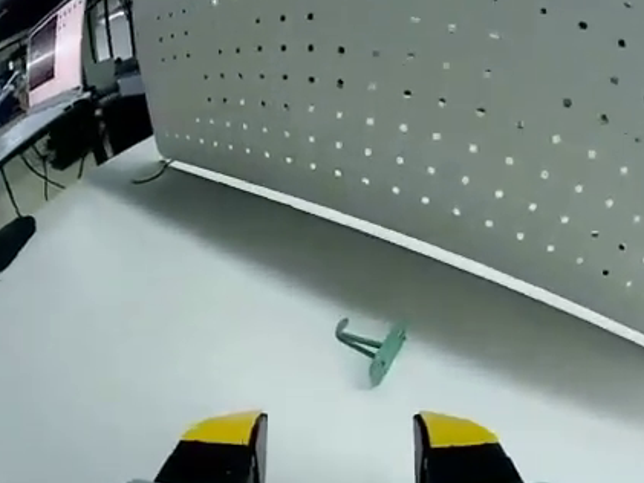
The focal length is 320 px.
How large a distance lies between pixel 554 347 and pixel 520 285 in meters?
0.062

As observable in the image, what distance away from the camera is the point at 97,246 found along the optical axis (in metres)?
0.284

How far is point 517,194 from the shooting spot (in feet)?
0.625

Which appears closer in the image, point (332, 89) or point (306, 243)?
point (332, 89)

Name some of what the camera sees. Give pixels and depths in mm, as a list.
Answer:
- small green hook (372, 346): 195 mm
- white perforated mounting plate (517, 87): 153 mm
- white table (132, 349): 193 mm

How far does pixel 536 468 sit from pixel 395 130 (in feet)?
0.791

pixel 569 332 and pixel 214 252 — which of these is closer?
pixel 569 332

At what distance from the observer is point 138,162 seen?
43.9cm

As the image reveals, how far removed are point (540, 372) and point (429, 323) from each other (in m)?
0.090

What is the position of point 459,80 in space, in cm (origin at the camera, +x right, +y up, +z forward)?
(8.4, 10.3, 17.2)

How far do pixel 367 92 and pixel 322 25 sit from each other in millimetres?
63

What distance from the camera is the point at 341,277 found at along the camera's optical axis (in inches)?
9.61

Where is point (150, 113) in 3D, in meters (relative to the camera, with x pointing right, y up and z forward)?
(-0.234, 0.178, 0.373)

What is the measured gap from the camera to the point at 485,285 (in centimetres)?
23.4

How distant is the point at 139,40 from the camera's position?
0.301 m

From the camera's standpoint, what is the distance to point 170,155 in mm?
398

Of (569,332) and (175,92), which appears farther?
(175,92)

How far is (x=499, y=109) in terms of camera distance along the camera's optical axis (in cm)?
16.7
